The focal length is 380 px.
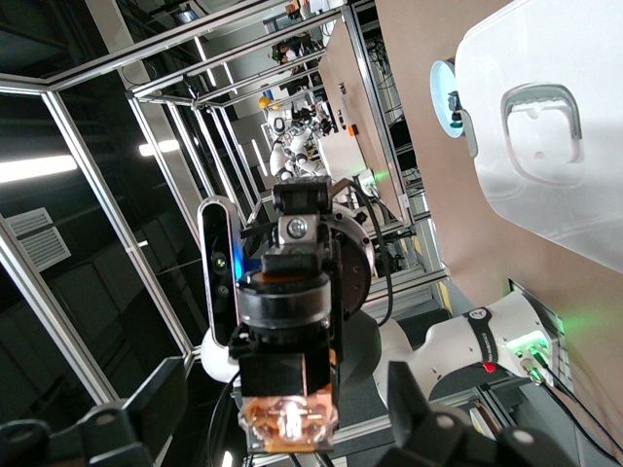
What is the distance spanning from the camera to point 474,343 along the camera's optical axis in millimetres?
835

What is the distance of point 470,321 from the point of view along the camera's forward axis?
0.86 metres

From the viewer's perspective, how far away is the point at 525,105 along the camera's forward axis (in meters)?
0.36

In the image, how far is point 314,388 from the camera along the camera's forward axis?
21.4cm

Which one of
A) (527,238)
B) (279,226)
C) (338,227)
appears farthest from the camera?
(527,238)

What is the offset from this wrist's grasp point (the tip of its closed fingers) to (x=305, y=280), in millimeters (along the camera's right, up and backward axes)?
(6, 34, -48)

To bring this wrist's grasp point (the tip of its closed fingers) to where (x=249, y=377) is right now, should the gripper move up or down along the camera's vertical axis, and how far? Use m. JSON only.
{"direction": "down", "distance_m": 0.020}

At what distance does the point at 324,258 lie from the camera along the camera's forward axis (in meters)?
0.24

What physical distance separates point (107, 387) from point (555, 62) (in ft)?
4.13

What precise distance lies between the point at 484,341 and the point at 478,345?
17mm

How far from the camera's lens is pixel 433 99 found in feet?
3.15

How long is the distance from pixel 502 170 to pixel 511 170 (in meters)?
0.02

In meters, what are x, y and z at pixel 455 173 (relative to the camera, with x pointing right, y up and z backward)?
(0.407, 0.177, -1.083)

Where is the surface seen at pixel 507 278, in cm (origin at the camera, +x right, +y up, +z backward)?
(49.4, -11.2, -95.5)

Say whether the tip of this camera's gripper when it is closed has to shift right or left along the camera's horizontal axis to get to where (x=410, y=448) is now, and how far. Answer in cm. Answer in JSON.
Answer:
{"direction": "right", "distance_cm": 3.5}

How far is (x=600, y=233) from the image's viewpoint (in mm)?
313

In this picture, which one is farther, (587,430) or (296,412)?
(587,430)

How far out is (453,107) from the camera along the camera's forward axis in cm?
86.7

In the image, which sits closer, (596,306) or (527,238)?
(596,306)

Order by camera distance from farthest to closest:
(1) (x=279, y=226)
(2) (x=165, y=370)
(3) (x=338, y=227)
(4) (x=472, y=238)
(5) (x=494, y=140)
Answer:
1. (4) (x=472, y=238)
2. (5) (x=494, y=140)
3. (3) (x=338, y=227)
4. (1) (x=279, y=226)
5. (2) (x=165, y=370)

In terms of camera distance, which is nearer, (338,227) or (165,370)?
(165,370)

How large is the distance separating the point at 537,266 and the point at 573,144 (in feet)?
1.79

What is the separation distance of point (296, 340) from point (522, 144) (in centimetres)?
32.4

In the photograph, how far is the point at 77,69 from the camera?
1.31 metres

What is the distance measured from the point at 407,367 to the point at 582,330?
0.72 metres

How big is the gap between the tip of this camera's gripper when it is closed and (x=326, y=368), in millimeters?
58

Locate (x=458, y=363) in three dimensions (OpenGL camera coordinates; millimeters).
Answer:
(321, -286, -836)
